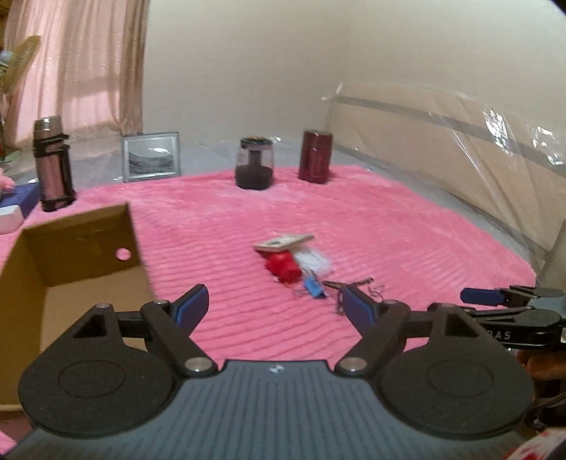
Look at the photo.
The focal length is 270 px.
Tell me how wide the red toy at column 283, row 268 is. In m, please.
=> 0.043 meters
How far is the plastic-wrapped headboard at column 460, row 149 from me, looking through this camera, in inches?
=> 37.7 inches
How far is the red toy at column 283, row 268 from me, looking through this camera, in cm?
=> 44.1 centimeters
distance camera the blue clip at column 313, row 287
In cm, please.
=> 42.2 centimeters
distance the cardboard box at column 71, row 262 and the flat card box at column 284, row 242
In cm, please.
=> 39.0 centimeters
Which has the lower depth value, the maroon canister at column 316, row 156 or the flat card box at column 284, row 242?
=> the flat card box
